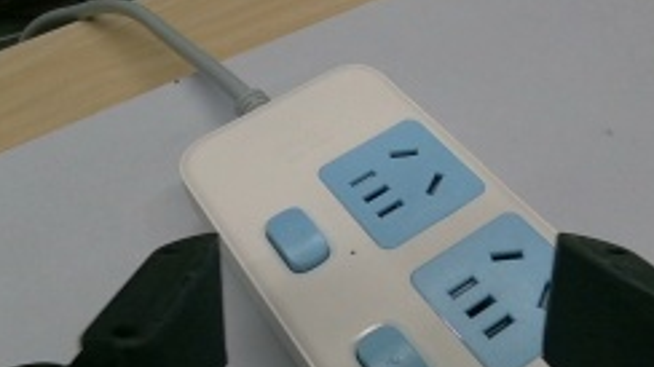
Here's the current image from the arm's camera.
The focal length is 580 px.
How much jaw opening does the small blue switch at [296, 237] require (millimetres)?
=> That'd be about 12 mm.
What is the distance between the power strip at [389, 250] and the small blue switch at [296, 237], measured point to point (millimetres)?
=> About 24 mm, straight-line.
